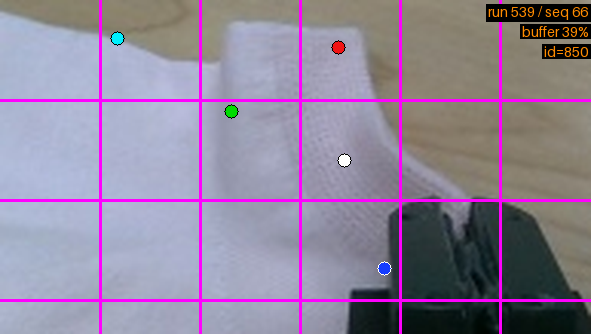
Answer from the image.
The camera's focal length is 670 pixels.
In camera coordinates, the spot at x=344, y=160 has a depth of 102 mm.
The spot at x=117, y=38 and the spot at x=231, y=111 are 56 mm apart.
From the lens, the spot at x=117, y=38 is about 158 mm away.
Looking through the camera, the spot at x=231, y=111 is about 113 mm away.
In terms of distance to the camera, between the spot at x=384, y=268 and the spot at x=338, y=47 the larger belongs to the spot at x=338, y=47.
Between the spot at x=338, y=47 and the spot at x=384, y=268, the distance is 43 mm.
